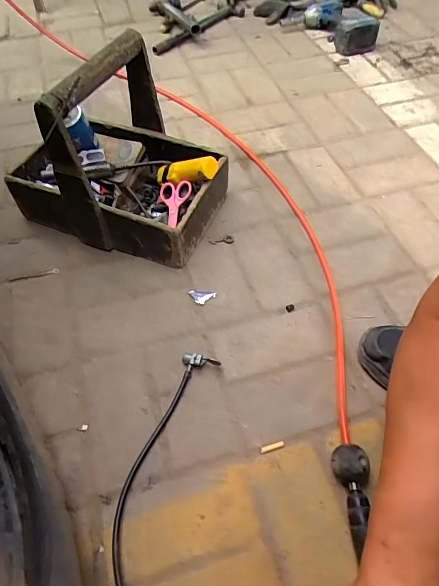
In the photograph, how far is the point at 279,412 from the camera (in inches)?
22.87

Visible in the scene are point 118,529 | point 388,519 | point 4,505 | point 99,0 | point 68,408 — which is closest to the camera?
point 388,519

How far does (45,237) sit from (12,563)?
562 mm

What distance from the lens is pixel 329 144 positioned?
0.930 m

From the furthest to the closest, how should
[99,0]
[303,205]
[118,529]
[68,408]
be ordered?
[99,0]
[303,205]
[68,408]
[118,529]

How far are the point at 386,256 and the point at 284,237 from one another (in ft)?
0.616

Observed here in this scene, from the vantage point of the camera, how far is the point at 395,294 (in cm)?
69.4

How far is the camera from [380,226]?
78.8 centimetres

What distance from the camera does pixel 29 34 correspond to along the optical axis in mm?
1364

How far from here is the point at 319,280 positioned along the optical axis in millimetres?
717

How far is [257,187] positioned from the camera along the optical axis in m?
0.856

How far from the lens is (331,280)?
718 millimetres

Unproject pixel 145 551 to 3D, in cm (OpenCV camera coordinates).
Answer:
(-8.7, 30.6, 48.1)

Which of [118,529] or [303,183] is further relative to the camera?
[303,183]

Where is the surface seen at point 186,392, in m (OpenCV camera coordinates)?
(-0.049, 0.144, 0.590)

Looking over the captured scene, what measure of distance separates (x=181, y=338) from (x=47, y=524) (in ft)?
1.036

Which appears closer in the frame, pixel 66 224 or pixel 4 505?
pixel 4 505

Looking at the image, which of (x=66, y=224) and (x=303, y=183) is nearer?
(x=66, y=224)

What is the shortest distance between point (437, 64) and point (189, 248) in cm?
90.3

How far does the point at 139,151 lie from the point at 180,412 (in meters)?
0.528

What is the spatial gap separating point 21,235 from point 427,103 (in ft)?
3.171

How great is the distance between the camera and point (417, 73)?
1072mm

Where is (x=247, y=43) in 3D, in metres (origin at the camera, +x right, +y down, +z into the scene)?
(0.090, -0.803, 1.307)
